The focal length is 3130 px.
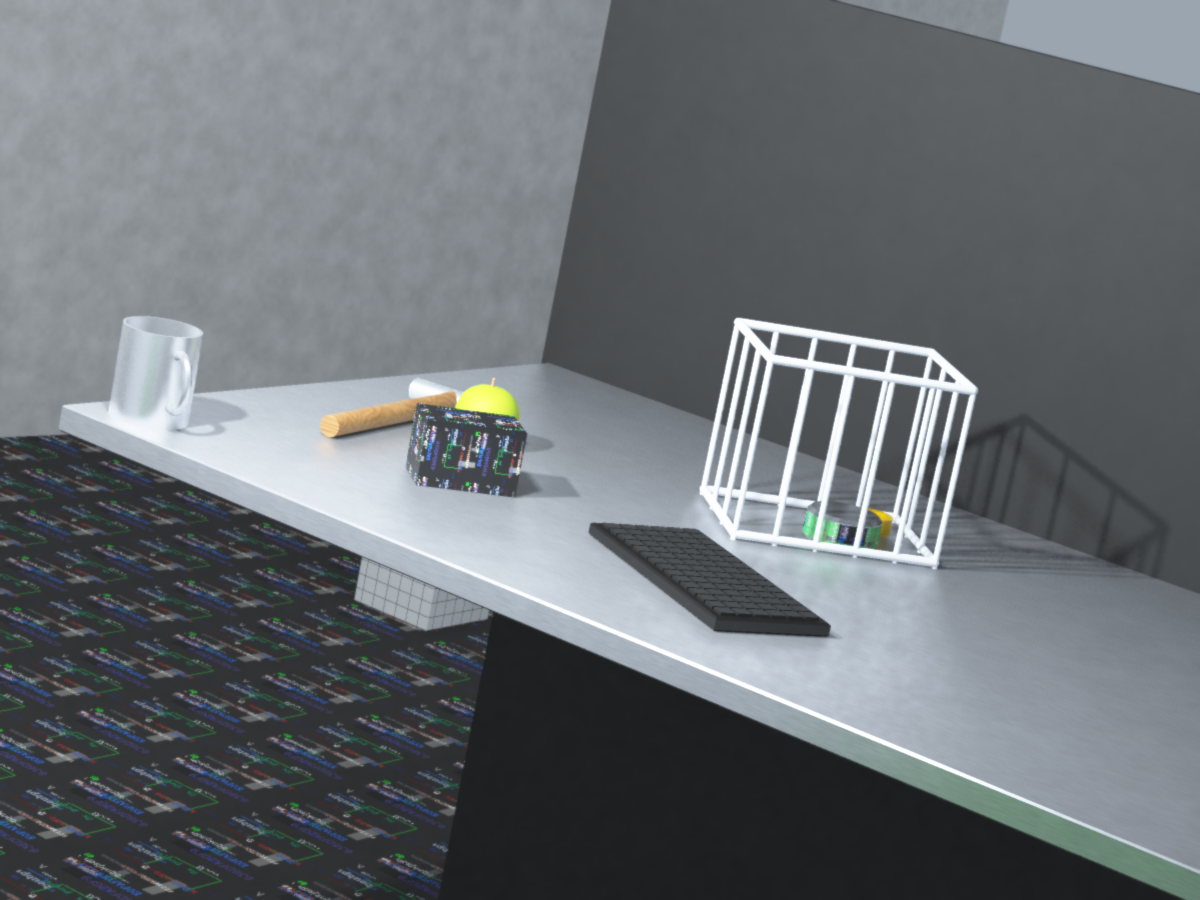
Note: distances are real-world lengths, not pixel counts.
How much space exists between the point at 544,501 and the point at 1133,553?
0.710m

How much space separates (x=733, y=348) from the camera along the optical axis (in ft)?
11.541

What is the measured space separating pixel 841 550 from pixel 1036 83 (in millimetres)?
628

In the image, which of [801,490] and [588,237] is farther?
[588,237]

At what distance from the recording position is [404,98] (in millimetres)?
6859

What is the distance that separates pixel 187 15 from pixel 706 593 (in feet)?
11.645

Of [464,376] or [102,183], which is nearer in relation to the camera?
[464,376]

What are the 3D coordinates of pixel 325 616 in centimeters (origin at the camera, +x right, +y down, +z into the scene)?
(-49.2, 29.8, 560.3)

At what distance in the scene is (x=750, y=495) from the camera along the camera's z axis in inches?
140.38

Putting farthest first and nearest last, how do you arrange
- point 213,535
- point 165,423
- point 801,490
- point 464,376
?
point 213,535 > point 464,376 > point 801,490 > point 165,423

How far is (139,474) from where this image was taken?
20.595 ft

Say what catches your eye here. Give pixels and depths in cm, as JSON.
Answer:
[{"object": "can", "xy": [842, 524], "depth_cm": 342.5}, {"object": "keyboard", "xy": [708, 580], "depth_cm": 315.0}]

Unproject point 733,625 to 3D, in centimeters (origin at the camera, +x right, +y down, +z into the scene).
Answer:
(13.0, 17.1, 304.2)

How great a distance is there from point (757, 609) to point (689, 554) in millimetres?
172

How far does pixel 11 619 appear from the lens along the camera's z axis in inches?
206.77

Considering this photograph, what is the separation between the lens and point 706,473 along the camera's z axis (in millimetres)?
3552

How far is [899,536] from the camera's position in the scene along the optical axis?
3419mm

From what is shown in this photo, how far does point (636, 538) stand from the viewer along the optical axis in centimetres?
325.7
